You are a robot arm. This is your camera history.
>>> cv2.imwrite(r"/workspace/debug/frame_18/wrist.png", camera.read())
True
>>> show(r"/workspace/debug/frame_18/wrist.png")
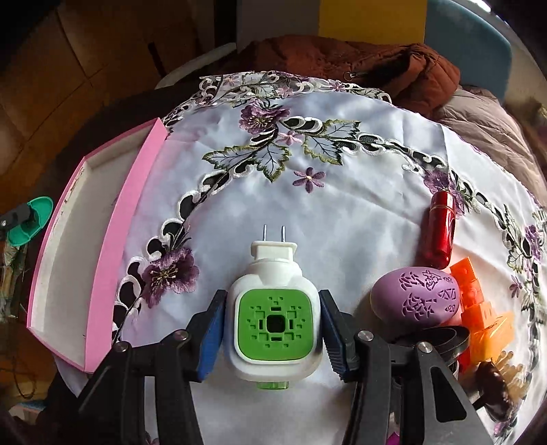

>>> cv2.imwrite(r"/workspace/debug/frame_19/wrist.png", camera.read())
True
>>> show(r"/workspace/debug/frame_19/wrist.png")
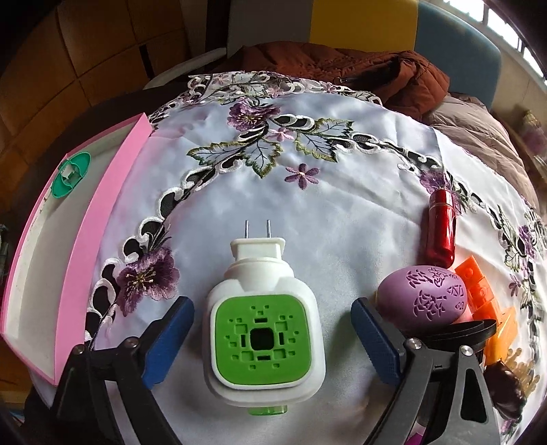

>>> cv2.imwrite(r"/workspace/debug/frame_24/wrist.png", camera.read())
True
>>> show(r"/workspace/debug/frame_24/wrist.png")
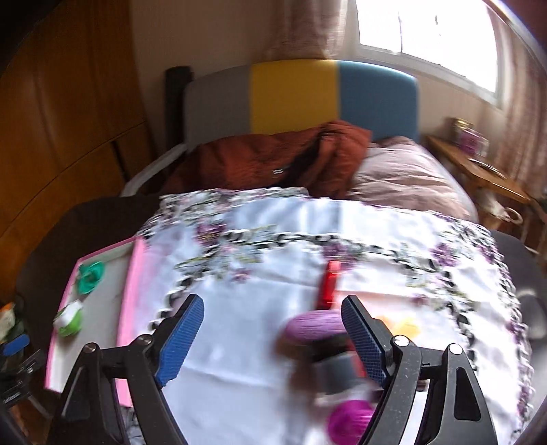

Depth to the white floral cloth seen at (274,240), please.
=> about 13.8 inches
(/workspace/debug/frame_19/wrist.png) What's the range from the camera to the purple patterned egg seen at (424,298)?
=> about 3.6 inches
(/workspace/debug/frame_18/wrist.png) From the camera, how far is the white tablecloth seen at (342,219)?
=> about 6.2 inches
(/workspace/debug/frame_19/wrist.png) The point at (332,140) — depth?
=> about 7.4 inches
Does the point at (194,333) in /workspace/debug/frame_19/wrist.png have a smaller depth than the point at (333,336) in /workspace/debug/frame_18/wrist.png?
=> no
